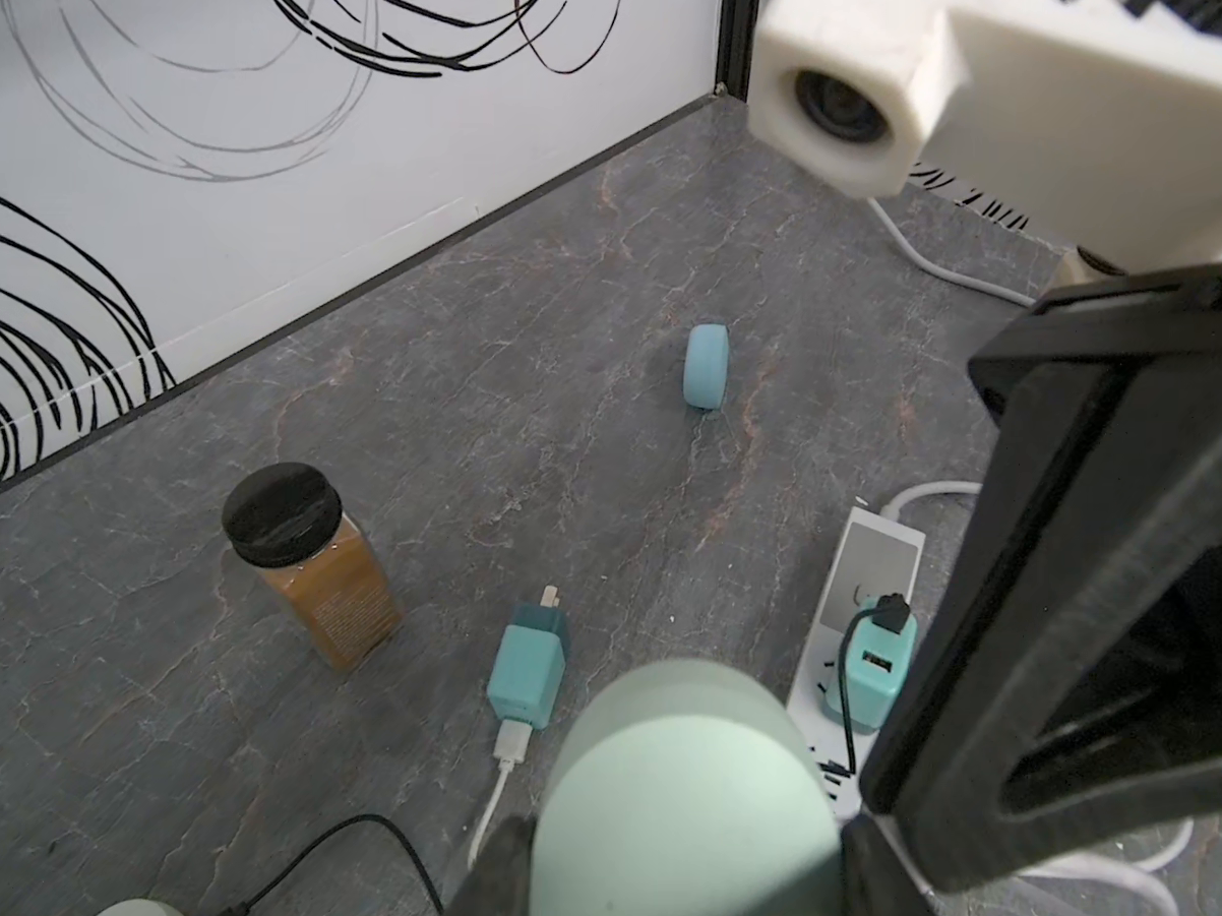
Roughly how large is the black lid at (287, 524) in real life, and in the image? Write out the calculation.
Real size ~ 4.2 cm
Opposite edges: (259, 471), (305, 558)
Size in pixels = sqrt((305 - 259)**2 + (558 - 471)**2) = 98 px
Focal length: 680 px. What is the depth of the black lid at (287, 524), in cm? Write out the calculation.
Distance = focal length * real size / size in pixels = 680 * 4.2 / 98 = 29.1 cm
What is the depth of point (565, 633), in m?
0.350
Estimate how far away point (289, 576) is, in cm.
28.9
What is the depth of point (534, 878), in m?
0.084
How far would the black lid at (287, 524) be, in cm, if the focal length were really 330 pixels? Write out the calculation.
Distance = focal length * real size / size in pixels = 330 * 4.2 / 98 = 14.1 cm
